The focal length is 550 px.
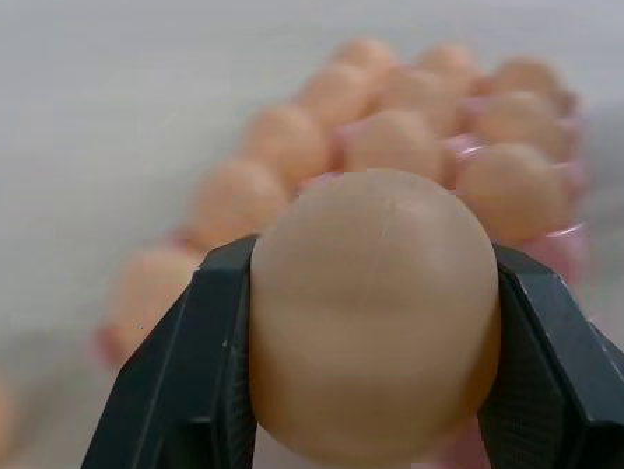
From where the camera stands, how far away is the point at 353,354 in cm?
7.3

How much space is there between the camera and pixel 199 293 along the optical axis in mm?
76

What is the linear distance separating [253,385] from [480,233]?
0.131 ft

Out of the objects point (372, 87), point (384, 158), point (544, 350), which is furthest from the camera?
point (372, 87)

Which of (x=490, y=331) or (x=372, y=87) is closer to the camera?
(x=490, y=331)

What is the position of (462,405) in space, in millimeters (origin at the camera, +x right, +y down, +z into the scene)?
(21, 23, 76)

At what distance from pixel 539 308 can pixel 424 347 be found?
0.62 inches

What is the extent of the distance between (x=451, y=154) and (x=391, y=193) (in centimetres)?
14.1

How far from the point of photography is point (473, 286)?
76mm

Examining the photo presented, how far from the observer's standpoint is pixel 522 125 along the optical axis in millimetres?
228

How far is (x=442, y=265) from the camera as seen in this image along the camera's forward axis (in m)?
0.075

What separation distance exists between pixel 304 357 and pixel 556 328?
32mm

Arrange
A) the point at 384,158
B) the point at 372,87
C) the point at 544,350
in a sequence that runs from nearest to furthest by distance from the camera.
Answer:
the point at 544,350 → the point at 384,158 → the point at 372,87

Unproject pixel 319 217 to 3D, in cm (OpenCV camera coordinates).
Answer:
(0.1, -0.2, 8.0)

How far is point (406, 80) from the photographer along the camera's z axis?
260 mm

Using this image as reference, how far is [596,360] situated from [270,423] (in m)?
0.044

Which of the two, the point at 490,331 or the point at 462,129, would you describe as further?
the point at 462,129

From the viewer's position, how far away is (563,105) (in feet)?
0.841

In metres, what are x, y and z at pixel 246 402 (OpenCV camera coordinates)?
(-0.009, 0.023, 0.076)

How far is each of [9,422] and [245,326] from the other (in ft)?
0.459

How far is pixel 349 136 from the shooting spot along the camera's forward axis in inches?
9.07

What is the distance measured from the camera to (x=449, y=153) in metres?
0.212

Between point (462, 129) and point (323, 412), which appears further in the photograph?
point (462, 129)
